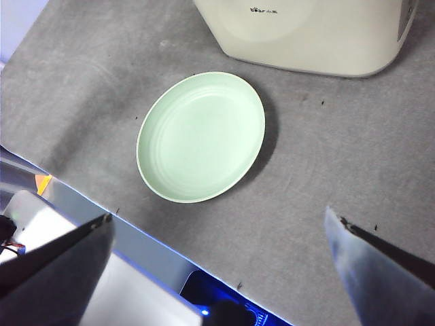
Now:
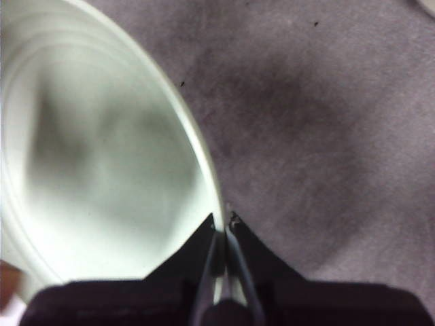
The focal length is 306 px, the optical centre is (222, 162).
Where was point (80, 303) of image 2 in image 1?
on the gripper
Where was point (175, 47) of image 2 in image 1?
[129, 102]
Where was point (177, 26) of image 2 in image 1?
[128, 93]
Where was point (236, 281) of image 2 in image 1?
on the gripper
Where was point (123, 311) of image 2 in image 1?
on the gripper
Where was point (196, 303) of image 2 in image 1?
on the gripper
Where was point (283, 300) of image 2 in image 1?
on the gripper
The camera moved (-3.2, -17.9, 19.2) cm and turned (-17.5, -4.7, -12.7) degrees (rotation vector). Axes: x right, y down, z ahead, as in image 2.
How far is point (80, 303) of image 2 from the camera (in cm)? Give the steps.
In image 1: it moves with the camera, so can't triangulate
Depth by eye ~ 5.3 cm
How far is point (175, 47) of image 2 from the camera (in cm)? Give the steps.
In image 1: (129, 102)
Lens distortion: small
Corrected for the turn = (129, 102) rotated by (17.5, 4.7, 12.7) degrees = (174, -21)
Shift in y = -21 - 47 = -68 px
Pixels from centre = -21 - 162 = -183 px
Depth = (focal length * move down - pixels from centre * move ahead) / shift = (306 * (-17.9) - (-183) * 19.2) / (-68) = (-5477.4 - (-3513.6)) / (-68) = -1963.8 / (-68) = 28.9 cm
